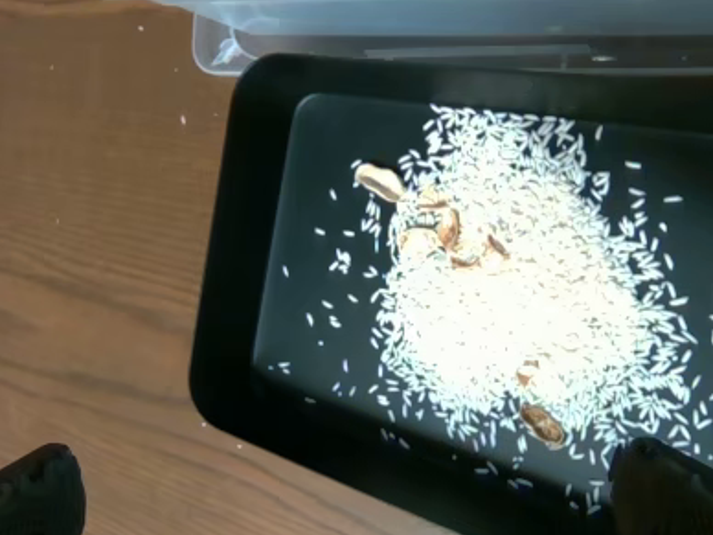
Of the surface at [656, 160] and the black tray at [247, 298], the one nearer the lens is the surface at [656, 160].
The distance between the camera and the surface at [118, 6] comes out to 37.5 centimeters.
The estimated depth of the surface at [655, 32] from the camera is 23.4 centimeters.
